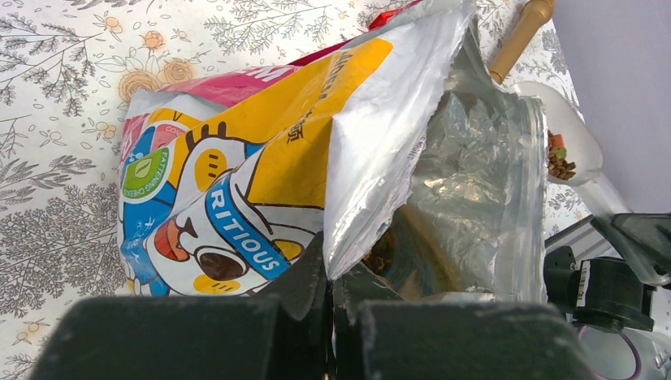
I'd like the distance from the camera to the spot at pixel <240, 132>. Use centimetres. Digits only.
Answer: 19.2
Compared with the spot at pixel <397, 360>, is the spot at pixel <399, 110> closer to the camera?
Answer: no
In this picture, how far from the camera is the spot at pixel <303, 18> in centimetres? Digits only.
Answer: 43.8
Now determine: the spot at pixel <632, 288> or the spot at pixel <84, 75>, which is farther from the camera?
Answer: spot at pixel <632, 288>
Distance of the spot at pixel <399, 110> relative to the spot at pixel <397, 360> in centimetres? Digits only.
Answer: 9.9
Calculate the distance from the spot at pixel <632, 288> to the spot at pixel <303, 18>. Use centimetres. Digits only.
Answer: 51.2
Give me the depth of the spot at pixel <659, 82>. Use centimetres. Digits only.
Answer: 58.6
